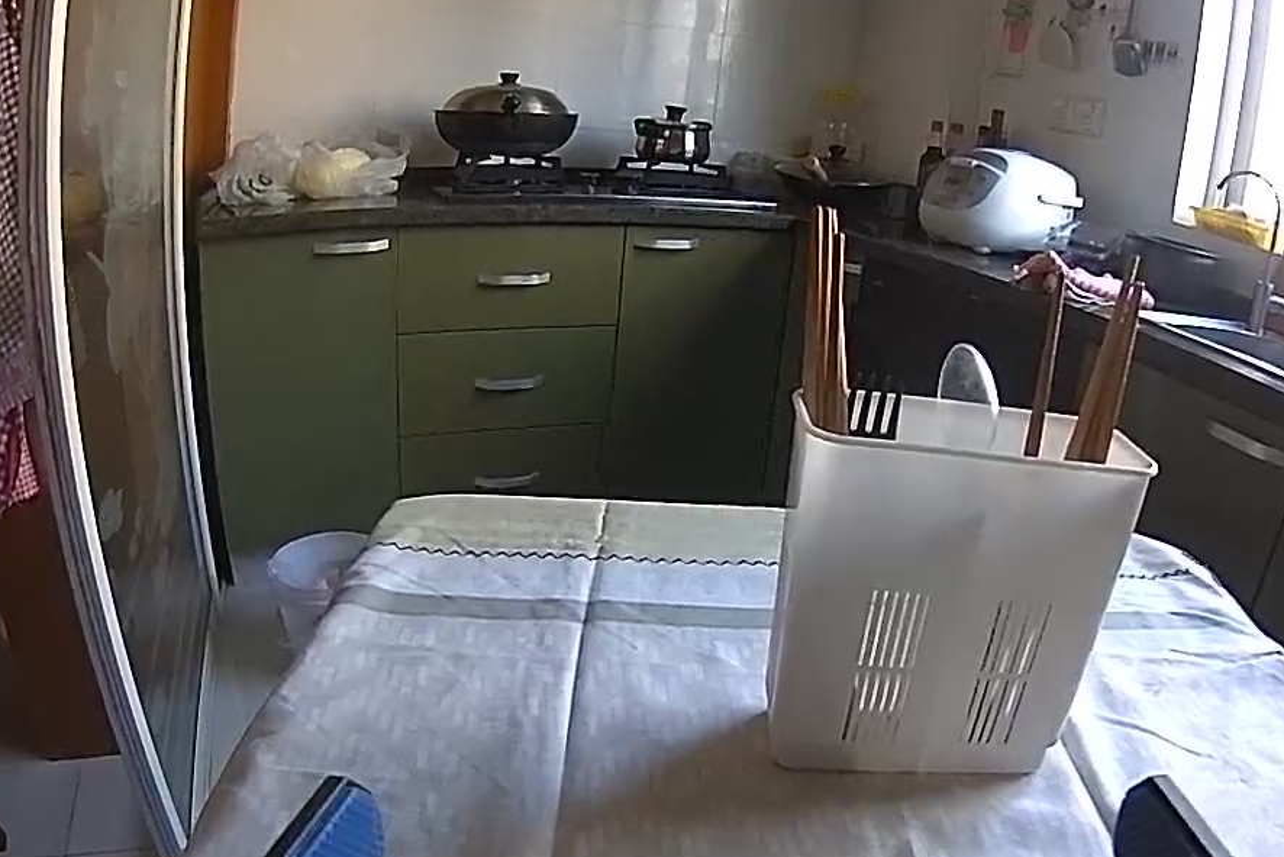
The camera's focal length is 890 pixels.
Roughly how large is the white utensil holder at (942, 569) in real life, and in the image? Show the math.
Actual size ≈ 16.3 cm
Edges: (940, 771), (978, 405)
Size in the image = sqrt((978 - 940)^2 + (771 - 405)^2) = 368 px
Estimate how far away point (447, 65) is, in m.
1.88
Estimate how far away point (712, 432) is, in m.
2.07
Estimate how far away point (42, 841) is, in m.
1.00
